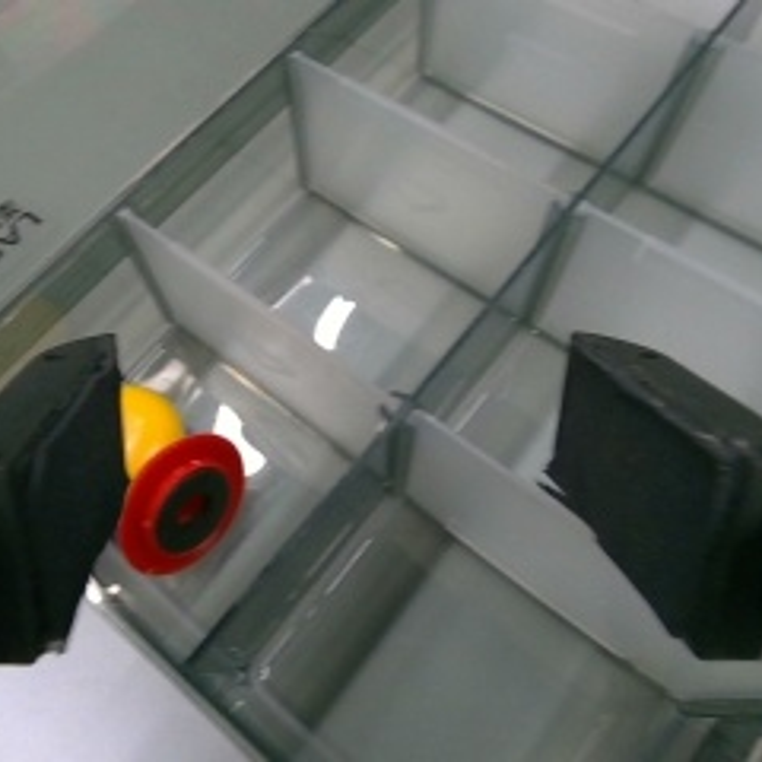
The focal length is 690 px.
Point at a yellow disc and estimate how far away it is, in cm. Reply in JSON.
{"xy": [153, 420], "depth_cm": 13.5}
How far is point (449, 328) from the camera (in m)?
0.16
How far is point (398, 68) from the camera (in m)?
0.19
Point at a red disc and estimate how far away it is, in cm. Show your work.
Position in the image: (185, 493)
Edges: (128, 555), (236, 447)
Apparent span = √((236 − 128)² + (555 − 447)²) = 153 px
True span ≈ 2.7 cm
Depth = focal length × true span ÷ apparent span = 690 × 2.7 ÷ 153 = 12.2 cm
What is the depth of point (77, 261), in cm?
12.3
